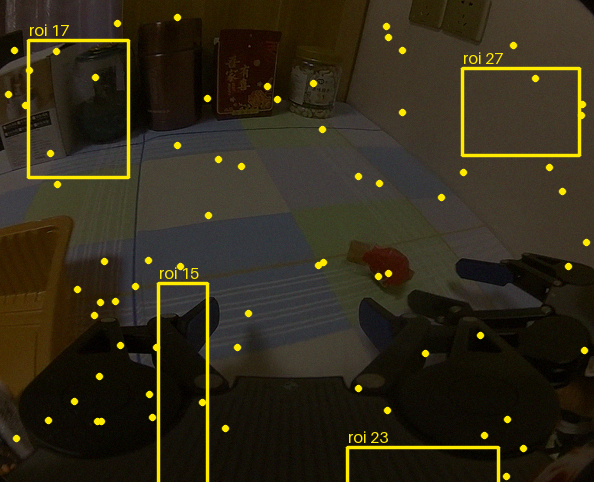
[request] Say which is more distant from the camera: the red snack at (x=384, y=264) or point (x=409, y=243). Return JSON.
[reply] {"result": "point (x=409, y=243)"}
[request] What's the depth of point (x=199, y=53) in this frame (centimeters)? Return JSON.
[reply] {"result_cm": 37.0}
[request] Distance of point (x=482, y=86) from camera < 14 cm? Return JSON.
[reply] {"result": false}
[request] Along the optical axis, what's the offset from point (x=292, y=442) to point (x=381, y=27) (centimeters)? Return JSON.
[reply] {"result_cm": 40.6}
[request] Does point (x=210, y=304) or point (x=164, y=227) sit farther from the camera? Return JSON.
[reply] {"result": "point (x=164, y=227)"}
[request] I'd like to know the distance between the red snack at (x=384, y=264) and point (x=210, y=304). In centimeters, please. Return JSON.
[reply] {"result_cm": 15.4}
